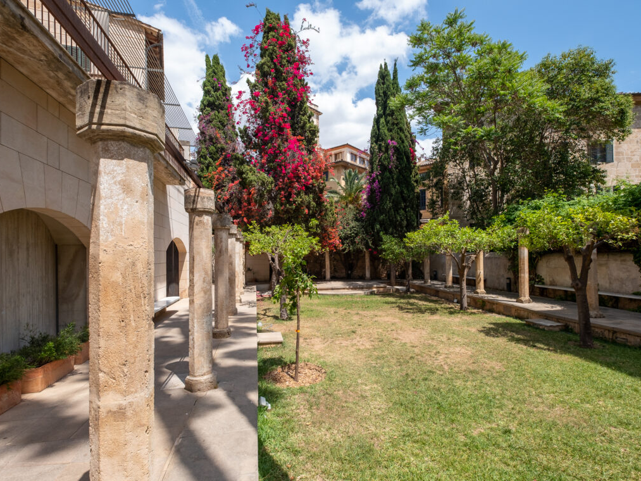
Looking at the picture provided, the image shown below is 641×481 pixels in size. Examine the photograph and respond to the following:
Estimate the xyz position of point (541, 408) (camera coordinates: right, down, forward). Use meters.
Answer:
(3.09, 2.34, 4.52)

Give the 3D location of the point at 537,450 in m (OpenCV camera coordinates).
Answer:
(2.40, 2.31, 3.59)

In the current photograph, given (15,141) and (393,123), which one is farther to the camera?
(393,123)

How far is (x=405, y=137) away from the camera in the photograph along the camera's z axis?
1955 centimetres

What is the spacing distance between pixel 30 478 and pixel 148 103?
3050mm

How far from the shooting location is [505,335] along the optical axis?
868 centimetres

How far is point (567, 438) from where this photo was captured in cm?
376

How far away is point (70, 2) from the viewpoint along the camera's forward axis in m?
4.61

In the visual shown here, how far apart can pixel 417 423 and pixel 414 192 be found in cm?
1687

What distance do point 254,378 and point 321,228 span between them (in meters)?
12.2

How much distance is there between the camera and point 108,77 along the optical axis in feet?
15.8

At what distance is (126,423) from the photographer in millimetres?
1994

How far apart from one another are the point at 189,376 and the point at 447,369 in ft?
14.7

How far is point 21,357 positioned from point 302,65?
47.8ft

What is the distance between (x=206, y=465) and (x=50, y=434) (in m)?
1.77

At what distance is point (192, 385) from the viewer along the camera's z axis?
14.9 feet

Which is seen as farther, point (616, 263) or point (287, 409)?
point (616, 263)

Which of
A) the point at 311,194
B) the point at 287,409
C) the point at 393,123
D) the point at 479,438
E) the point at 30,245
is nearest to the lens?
the point at 479,438

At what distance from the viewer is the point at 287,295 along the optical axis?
6.52m

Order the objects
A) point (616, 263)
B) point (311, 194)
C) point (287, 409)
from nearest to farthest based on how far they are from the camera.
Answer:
point (287, 409)
point (616, 263)
point (311, 194)

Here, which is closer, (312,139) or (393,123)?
(312,139)

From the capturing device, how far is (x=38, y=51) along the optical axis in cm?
369

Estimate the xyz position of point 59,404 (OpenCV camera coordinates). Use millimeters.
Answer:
(-3049, 1927, 4096)
